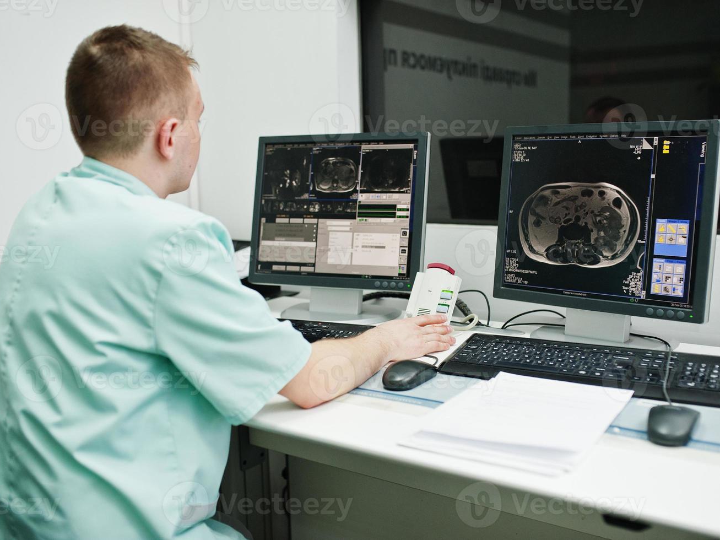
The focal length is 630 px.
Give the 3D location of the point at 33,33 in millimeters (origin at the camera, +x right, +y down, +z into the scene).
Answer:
(-952, -688, 1842)

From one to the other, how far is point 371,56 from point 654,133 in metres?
1.17

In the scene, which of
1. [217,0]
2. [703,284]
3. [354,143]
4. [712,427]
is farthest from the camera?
[217,0]

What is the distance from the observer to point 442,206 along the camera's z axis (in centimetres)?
211

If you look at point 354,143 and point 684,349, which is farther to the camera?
point 354,143

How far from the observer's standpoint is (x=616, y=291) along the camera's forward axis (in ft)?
4.38

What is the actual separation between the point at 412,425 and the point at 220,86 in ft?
5.62

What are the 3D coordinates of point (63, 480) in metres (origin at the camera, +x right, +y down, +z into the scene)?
(-0.42, 0.30, 0.89)

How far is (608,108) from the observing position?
5.97 ft

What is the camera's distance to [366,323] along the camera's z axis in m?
1.62

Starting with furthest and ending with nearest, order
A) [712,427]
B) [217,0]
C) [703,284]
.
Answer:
[217,0] → [703,284] → [712,427]

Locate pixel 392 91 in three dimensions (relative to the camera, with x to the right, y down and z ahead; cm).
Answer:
(11, -62, 218)

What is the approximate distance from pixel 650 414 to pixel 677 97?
113 cm

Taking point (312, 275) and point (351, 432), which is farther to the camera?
point (312, 275)

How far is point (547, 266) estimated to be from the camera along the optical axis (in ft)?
4.67

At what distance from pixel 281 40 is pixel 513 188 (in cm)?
108

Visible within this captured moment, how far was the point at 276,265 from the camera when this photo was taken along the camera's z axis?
175 cm

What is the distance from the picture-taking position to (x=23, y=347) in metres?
0.94

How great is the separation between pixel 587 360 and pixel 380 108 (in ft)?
4.29

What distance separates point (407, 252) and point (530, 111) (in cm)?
75

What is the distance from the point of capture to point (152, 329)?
0.91 m

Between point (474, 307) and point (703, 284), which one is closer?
point (703, 284)

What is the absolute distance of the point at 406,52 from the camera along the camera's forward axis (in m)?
2.14
